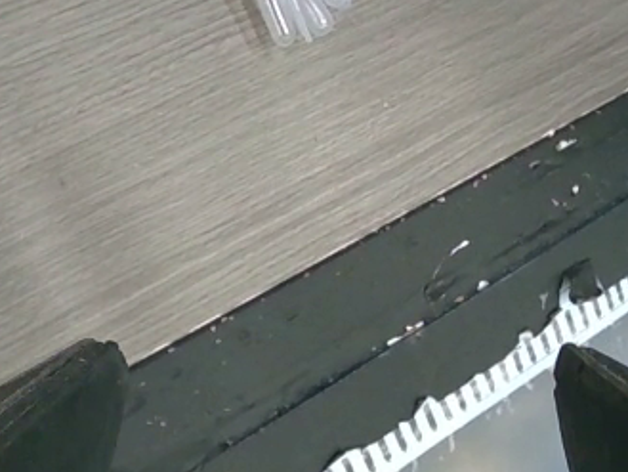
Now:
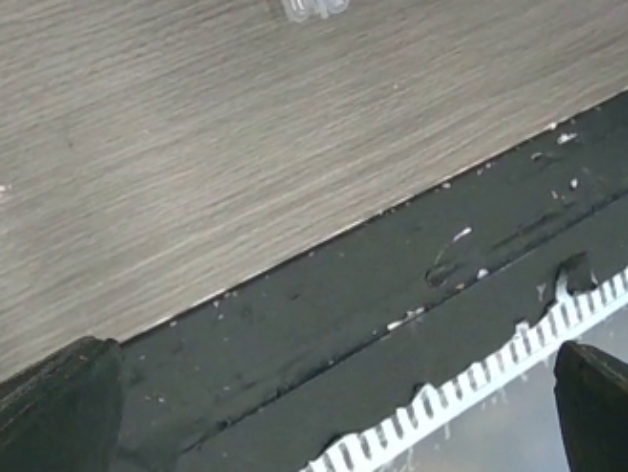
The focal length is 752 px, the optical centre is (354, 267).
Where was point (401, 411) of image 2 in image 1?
[404, 425]
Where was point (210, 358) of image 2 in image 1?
[210, 381]
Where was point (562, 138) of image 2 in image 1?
[561, 145]
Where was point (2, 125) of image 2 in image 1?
out of view
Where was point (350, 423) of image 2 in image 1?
[352, 439]
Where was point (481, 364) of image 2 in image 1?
[485, 374]
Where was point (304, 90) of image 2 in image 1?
[292, 114]
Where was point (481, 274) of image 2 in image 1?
[481, 285]
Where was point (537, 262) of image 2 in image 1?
[539, 271]
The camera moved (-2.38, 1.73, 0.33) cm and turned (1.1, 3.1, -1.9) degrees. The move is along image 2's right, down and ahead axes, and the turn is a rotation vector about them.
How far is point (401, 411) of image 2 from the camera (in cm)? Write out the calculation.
Same point in image 1: (404, 425)
Lens distortion: small
Without the rotation = (404, 425) rotated by (-1.1, -3.1, 1.9) degrees = (358, 441)
Disparity in x = 358 − 401 = -43 px
Pixels from centre = 358 − 354 = 4 px
Depth = (focal length × move right − pixels from centre × move ahead) / disparity = (752 × (-2.38) − 4 × 0.33) / (-43) = (-1789.76 − 1.32) / (-43) = -1791.08 / (-43) = 41.7 cm
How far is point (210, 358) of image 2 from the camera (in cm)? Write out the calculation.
Same point in image 1: (210, 381)
Lens distortion: small
Without the rotation = (210, 381) rotated by (-1.1, -3.1, 1.9) degrees = (163, 392)
Disparity in x = 163 − 210 = -47 px
Pixels from centre = 163 − 354 = -191 px
Depth = (focal length × move right − pixels from centre × move ahead) / disparity = (752 × (-2.38) − (-191) × 0.33) / (-47) = (-1789.76 − (-63.03)) / (-47) = -1726.73 / (-47) = 36.7 cm
